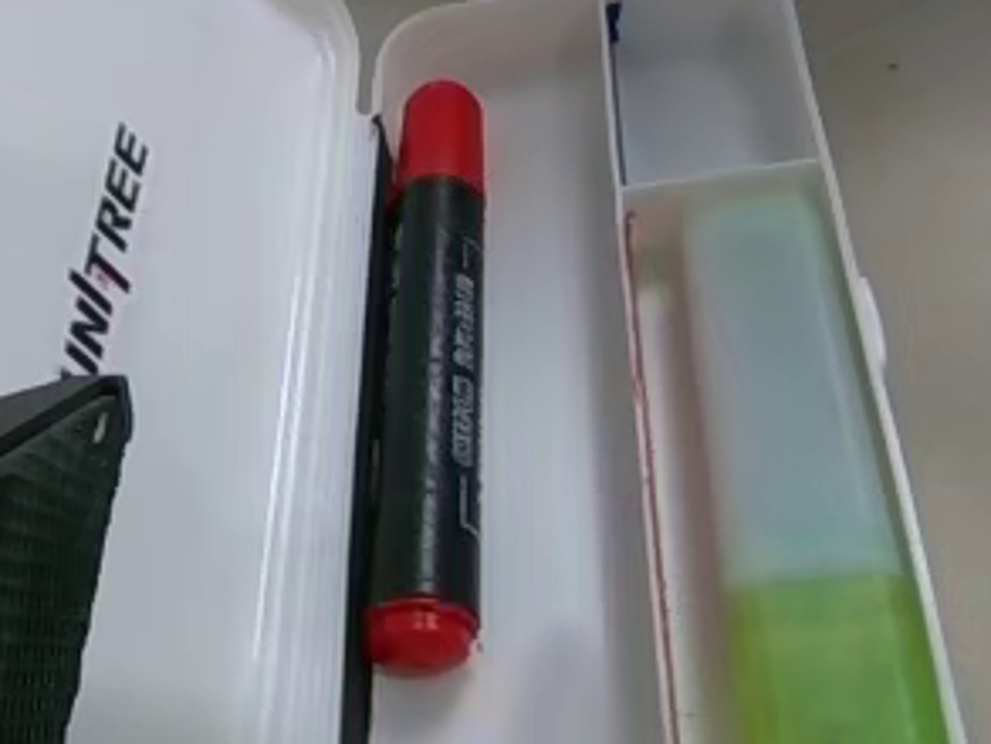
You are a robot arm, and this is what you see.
Input: How much distance separates the camera from the green highlighter at (x=837, y=678) in m? Roughly is fine. Return JSON.
Output: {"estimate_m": 0.19}
Input: Compared to 0.03 m, is the red marker at (x=421, y=600) wider? Return JSON.
Output: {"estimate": false}
Input: How distant is the green highlighter at (x=837, y=678) from the red marker at (x=421, y=600) in m? Roughly is fine. Return JSON.
Output: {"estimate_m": 0.06}
